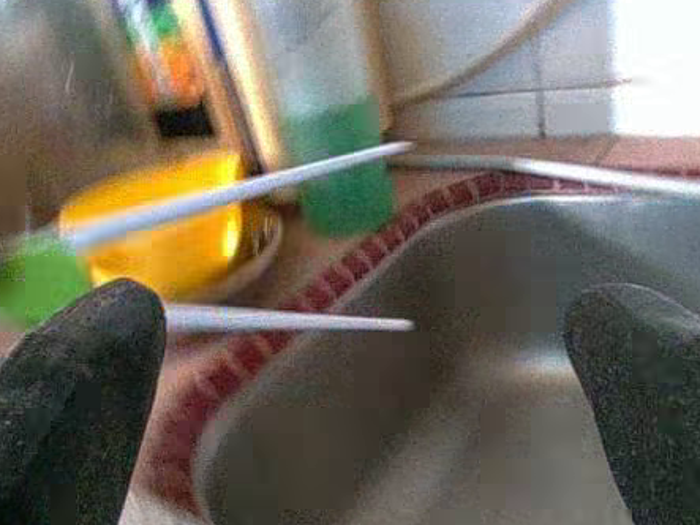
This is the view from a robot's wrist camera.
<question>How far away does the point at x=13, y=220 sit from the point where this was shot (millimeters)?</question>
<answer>approximately 466 millimeters</answer>
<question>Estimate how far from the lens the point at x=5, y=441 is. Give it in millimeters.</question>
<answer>approximately 60 millimeters</answer>
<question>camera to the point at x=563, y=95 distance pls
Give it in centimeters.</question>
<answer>approximately 48.9 centimeters</answer>
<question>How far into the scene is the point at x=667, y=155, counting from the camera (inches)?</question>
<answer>approximately 16.9 inches</answer>
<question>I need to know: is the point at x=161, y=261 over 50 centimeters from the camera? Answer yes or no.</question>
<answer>no</answer>
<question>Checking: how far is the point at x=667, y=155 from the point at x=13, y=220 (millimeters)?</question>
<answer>approximately 465 millimeters</answer>
